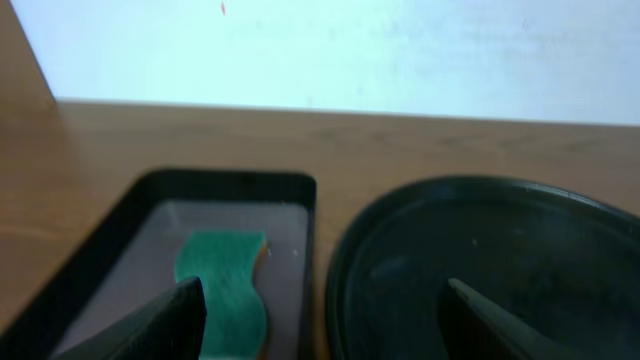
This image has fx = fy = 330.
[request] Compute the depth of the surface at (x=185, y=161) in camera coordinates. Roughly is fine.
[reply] Approximately 44 centimeters.
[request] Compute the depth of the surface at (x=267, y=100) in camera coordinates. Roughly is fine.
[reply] Approximately 59 centimeters.
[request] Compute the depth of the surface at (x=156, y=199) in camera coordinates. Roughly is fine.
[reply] Approximately 36 centimeters.
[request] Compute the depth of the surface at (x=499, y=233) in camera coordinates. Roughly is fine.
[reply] Approximately 34 centimeters.
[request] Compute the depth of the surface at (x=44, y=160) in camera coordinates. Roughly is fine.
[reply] Approximately 44 centimeters.
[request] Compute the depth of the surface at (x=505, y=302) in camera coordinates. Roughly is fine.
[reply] Approximately 27 centimeters.
